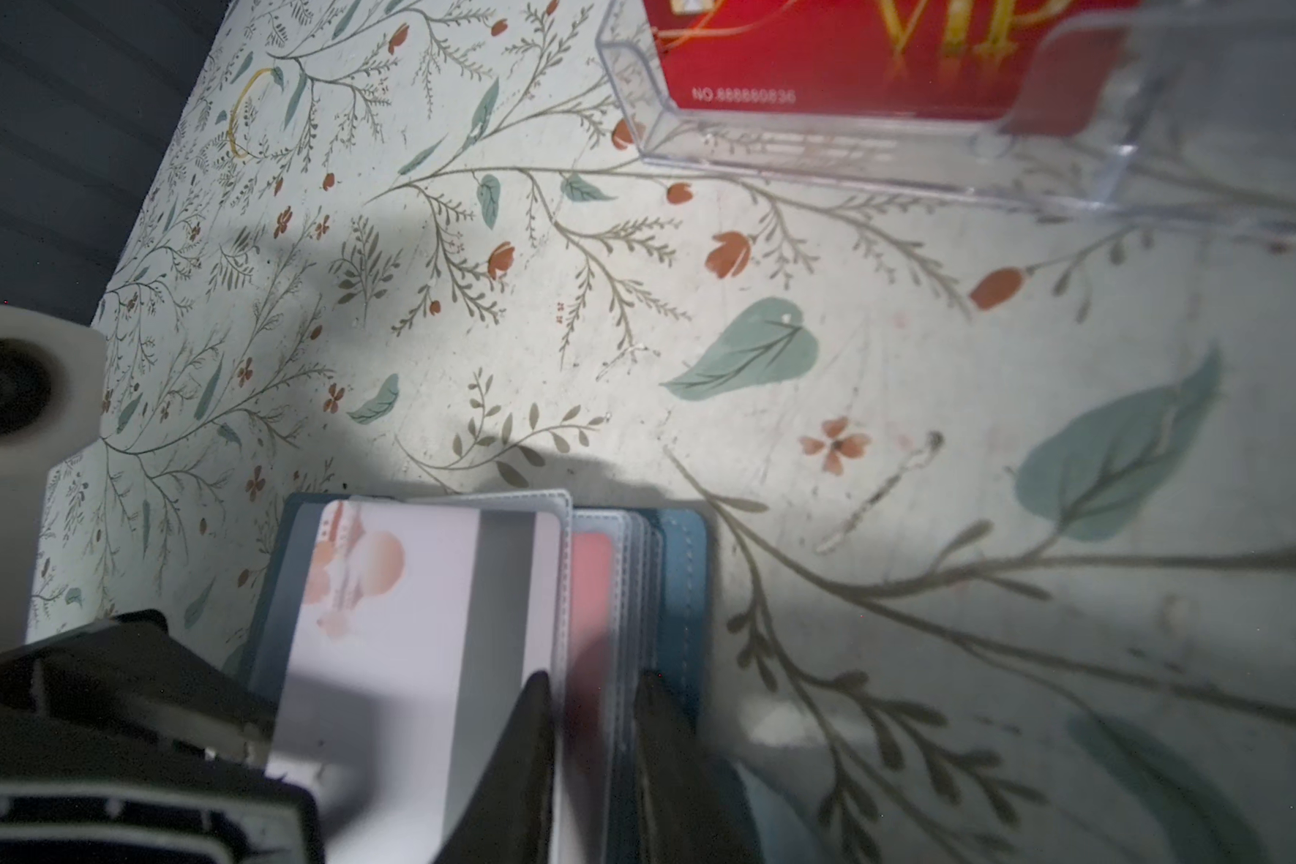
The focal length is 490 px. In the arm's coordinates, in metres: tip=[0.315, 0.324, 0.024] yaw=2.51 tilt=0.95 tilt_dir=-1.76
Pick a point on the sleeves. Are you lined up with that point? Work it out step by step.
Sleeves: pixel (632, 599)
Spot straight below the gripper: (594, 701)
Offset right in the picture ~ 0.008 m
Offset up in the picture ~ 0.017 m
Picture right, in the arm's axes = (cos(yaw), sin(yaw)) = (cos(2.51), sin(2.51)) = (-0.807, 0.590)
Picture up, in the arm's axes = (-sin(yaw), cos(yaw)) = (-0.590, -0.807)
Move = offset right * picture right + offset up * picture up = 0.008 * (-0.807, 0.590) + 0.017 * (-0.590, -0.807) = (-0.016, -0.009) m
New position = tip + move = (0.315, 0.324) + (-0.016, -0.009) = (0.299, 0.315) m
Length of the move = sqrt((-0.016)**2 + (-0.009)**2) = 0.018 m
Lined up (within 0.02 m)? 0.018 < 0.02, so yes
